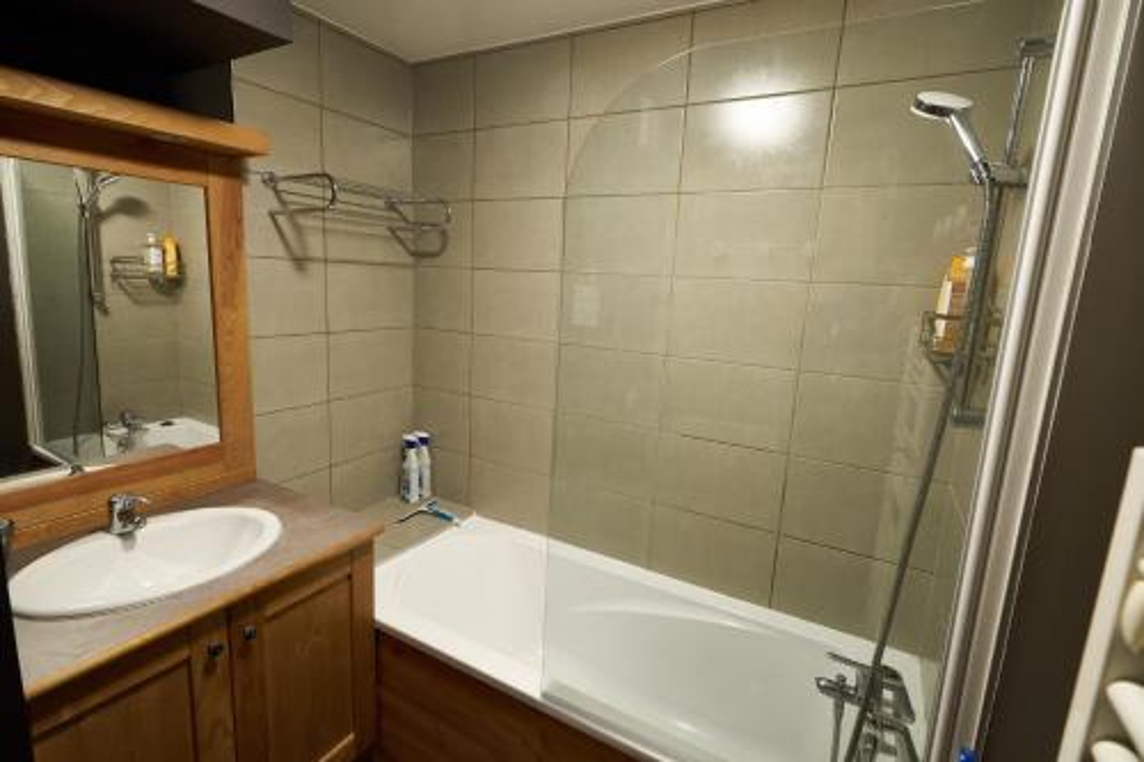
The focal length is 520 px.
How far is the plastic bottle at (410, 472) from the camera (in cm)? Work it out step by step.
Edges: (410, 433), (410, 503)
True size: about 30.1 cm
Apparent size = 503 - 433 = 70 px
Distance = focal length * true size / apparent size = 520 * 30.1 / 70 = 223.6 cm
